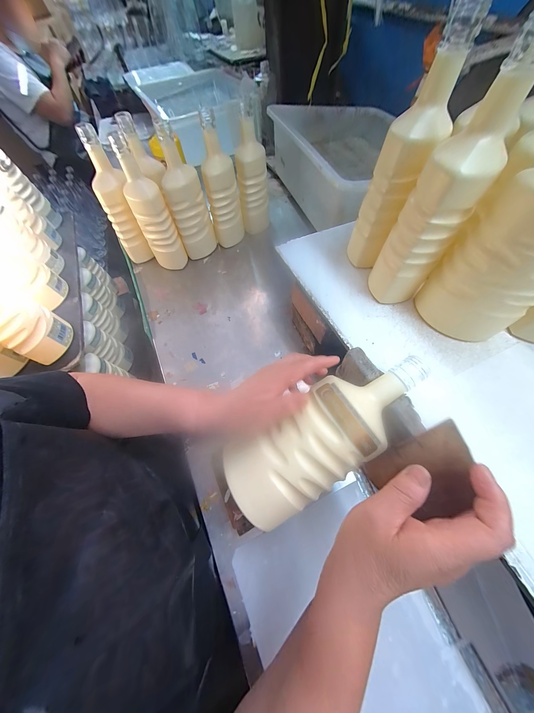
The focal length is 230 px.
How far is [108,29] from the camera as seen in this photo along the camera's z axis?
0.921m

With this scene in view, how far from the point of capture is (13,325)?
1.237 feet

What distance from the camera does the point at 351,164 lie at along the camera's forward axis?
0.657 m

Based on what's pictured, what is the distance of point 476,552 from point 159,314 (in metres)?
0.583

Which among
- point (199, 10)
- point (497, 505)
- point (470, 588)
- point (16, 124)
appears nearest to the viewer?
point (497, 505)

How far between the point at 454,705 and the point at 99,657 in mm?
369

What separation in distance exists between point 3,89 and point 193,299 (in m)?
1.121

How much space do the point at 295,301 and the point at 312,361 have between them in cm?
21.6

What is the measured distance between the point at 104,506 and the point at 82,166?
1523 millimetres

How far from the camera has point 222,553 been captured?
31.5 centimetres

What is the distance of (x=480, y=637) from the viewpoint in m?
0.263

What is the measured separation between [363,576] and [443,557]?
2.25 inches

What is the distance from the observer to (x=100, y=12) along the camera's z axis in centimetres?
93.9

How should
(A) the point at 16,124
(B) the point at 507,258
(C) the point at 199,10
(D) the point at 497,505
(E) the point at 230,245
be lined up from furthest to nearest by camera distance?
1. (A) the point at 16,124
2. (C) the point at 199,10
3. (E) the point at 230,245
4. (B) the point at 507,258
5. (D) the point at 497,505

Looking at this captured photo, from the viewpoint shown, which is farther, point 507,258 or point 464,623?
point 464,623

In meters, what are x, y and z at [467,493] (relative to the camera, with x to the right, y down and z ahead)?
(0.150, 0.102, 0.169)

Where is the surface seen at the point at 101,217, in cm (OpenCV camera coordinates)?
(-81.7, -68.5, 112.1)

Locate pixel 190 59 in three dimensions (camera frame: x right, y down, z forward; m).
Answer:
(-0.299, -1.161, 0.887)

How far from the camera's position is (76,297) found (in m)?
0.531

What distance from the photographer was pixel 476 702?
0.243 metres

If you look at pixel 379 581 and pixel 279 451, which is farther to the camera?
pixel 279 451

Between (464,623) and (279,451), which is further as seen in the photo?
(464,623)

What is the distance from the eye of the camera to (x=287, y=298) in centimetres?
52.5
